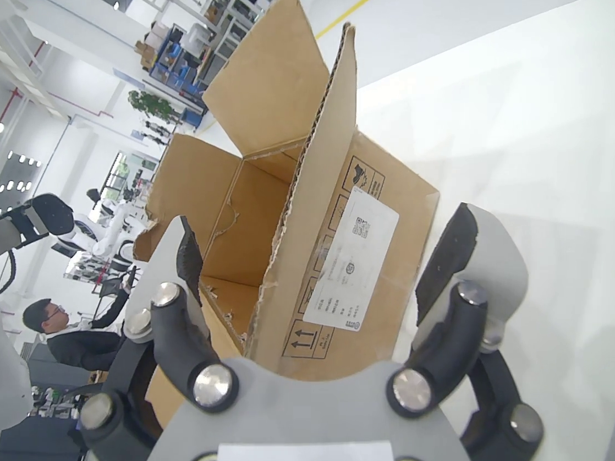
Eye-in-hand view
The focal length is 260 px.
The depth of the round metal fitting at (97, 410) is 5.4 cm.
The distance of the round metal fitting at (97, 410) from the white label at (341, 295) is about 20.0 cm.
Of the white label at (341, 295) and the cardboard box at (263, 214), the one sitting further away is the cardboard box.
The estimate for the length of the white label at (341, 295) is 12.3 cm.
